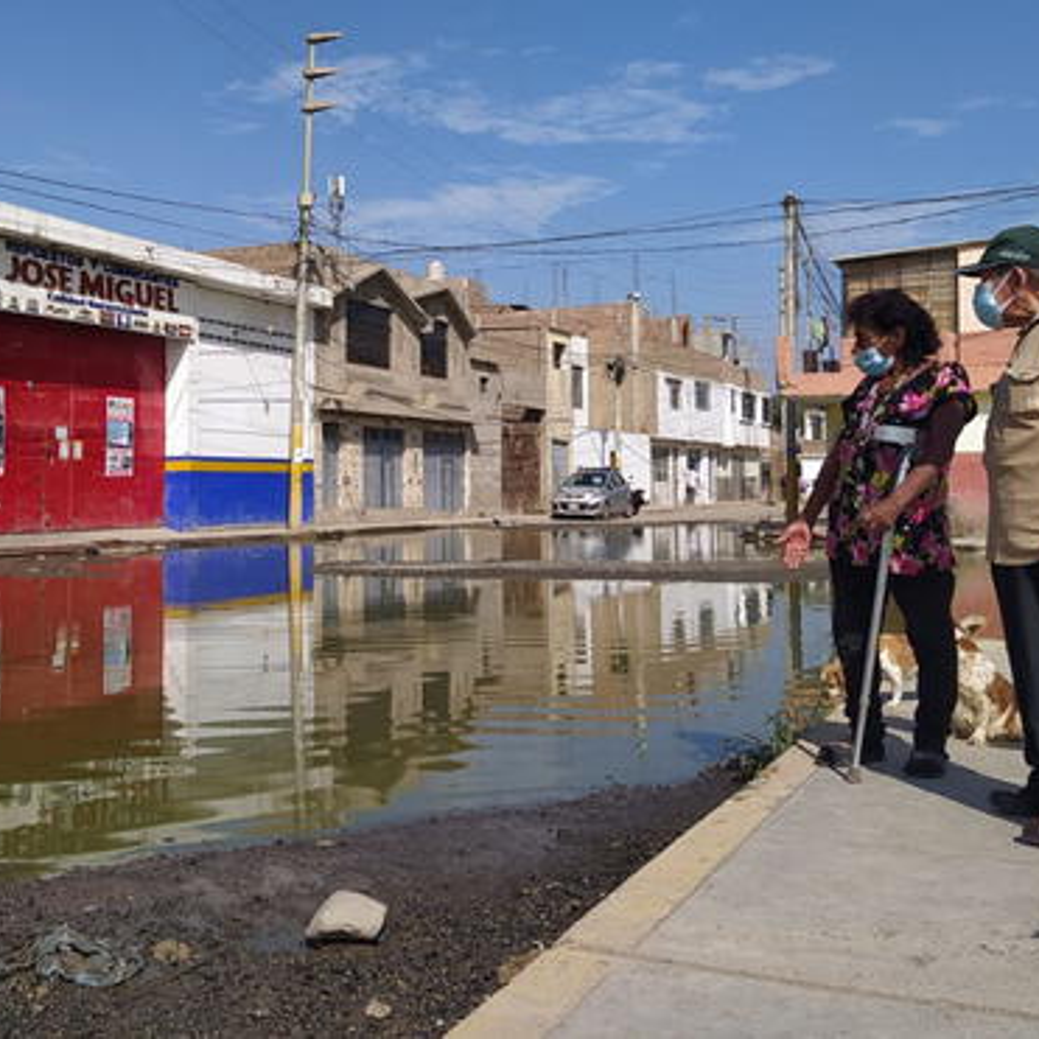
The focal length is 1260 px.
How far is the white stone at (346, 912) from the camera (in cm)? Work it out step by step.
Opposite edges: (307, 922), (387, 922)
Real size ≈ 19.8 cm
Size in pixels = 387 - 307 = 80 px
Depth = focal length × real size / size in pixels = 1260 × 19.8 / 80 = 311.9 cm
